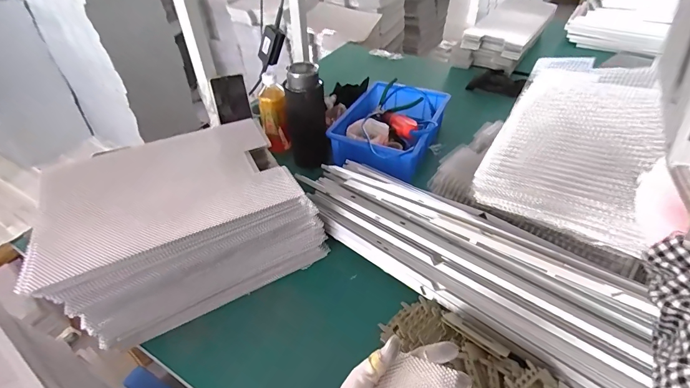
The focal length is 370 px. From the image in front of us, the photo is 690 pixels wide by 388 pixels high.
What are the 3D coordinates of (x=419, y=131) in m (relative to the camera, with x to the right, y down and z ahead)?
(0.161, -0.134, 0.792)

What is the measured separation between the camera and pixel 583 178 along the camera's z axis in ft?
1.575

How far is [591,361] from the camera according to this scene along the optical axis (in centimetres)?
45.6

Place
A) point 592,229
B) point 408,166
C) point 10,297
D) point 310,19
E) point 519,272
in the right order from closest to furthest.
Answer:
1. point 592,229
2. point 519,272
3. point 408,166
4. point 10,297
5. point 310,19

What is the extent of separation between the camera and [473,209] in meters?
0.657

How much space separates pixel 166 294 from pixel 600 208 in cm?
57.6

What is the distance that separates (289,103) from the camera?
0.779 meters

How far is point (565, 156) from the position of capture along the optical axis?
0.515m

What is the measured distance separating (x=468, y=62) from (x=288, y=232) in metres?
0.915

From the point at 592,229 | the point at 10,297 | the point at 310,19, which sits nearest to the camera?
the point at 592,229

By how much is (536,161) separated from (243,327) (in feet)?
1.671

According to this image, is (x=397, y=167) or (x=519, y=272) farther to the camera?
(x=397, y=167)

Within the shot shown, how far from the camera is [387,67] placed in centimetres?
128.0

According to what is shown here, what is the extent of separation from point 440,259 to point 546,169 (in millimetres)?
196

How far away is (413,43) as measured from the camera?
2.385m

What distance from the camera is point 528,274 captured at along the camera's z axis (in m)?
0.525

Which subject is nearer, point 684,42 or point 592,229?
point 684,42

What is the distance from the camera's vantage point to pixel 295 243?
1.957 ft

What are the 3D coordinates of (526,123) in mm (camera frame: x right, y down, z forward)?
(280, -108, 564)

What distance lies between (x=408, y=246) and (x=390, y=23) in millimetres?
1638

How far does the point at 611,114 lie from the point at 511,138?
162mm

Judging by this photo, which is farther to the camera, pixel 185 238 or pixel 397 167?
pixel 397 167

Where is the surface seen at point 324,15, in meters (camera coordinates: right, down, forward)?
(-0.109, -0.927, 1.904)
